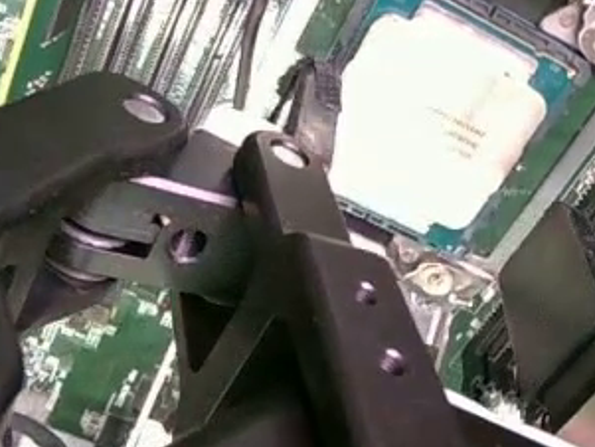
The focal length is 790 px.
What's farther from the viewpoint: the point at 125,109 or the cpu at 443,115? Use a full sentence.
Ranking the point at 125,109 and the cpu at 443,115 by depth, the farther comes out as the cpu at 443,115.
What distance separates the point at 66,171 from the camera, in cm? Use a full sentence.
In this image, the depth of the point at 66,171 is roughly 9.2 centimeters.
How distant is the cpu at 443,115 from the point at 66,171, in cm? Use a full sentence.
The straight-line distance between the point at 66,171 and the cpu at 443,115 is 9.9 centimeters.
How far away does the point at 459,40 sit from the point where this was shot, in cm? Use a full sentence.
In camera coordinates, the point at 459,40 has a depth of 16.1 centimeters.
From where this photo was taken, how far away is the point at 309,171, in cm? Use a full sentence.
The point at 309,171 appears at a camera distance of 11.4 centimeters.
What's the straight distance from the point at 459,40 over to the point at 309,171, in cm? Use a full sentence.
Measured in 3D, the distance from the point at 459,40 to the point at 309,171 is 6.5 centimeters.
